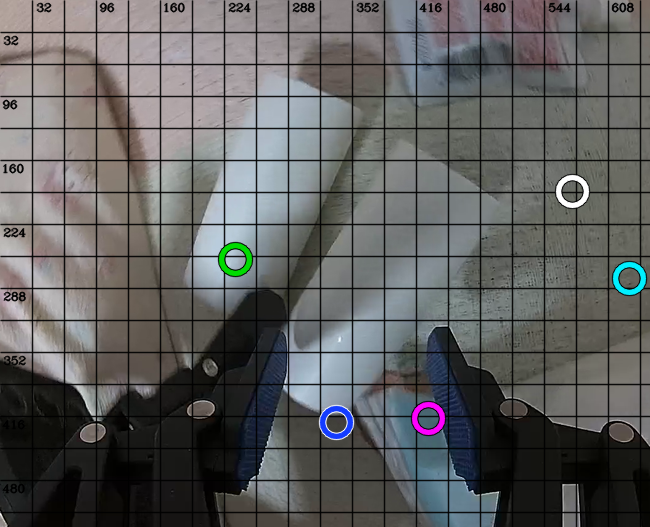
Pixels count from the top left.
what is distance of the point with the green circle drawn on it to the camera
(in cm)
14.0
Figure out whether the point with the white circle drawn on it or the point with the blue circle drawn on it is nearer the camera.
point with the white circle drawn on it
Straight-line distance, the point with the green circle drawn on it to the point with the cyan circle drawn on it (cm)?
14.4
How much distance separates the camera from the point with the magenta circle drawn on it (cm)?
12.2
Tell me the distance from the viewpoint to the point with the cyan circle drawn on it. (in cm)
10.0
